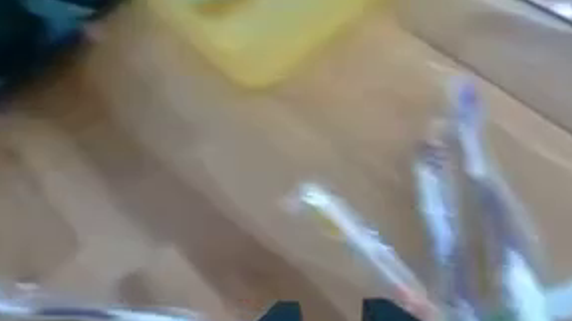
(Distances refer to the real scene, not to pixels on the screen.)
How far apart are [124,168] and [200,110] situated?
0.062m

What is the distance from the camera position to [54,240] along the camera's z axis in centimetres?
39.7

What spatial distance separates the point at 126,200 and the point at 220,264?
0.085m

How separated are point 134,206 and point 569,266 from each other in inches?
9.68

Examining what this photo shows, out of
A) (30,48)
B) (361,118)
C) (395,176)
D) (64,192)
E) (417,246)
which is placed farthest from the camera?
(30,48)

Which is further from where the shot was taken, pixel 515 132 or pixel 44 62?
pixel 44 62

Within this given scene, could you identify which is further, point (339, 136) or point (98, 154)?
point (98, 154)

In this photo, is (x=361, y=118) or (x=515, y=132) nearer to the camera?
(x=515, y=132)

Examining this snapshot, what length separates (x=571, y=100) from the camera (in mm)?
350

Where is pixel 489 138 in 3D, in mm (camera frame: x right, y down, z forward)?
(110, -11, 351)

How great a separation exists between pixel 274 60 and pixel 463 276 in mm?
185

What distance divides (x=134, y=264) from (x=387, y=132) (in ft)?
0.539

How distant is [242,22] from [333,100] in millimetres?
72

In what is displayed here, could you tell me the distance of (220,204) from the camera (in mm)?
377

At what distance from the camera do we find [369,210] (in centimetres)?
34.5

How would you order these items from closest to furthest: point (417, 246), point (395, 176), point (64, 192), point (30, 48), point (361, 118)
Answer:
point (417, 246), point (395, 176), point (361, 118), point (64, 192), point (30, 48)

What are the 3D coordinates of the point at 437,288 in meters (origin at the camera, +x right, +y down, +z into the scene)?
(0.072, 0.061, 0.302)

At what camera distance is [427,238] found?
0.323 m

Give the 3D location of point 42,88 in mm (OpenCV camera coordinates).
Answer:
(-183, -53, 488)

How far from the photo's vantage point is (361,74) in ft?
1.326

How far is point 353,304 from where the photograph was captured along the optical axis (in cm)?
31.6

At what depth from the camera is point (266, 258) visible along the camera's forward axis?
1.138 ft

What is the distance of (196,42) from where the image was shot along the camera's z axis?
446 millimetres
